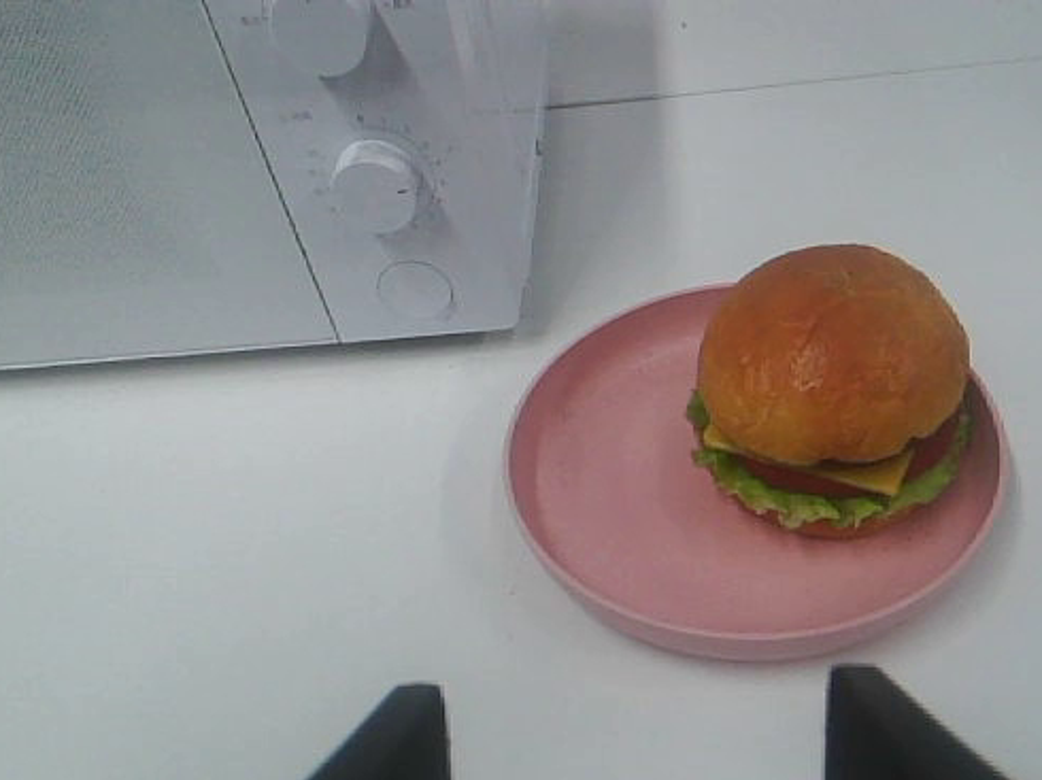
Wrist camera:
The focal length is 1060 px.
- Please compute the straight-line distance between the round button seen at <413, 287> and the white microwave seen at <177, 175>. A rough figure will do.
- About 11 cm
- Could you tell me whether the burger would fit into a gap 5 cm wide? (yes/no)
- No
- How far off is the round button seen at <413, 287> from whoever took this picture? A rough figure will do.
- About 51 cm
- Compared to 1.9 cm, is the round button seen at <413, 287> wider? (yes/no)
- Yes
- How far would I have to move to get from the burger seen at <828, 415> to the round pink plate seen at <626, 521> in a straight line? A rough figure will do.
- About 11 cm
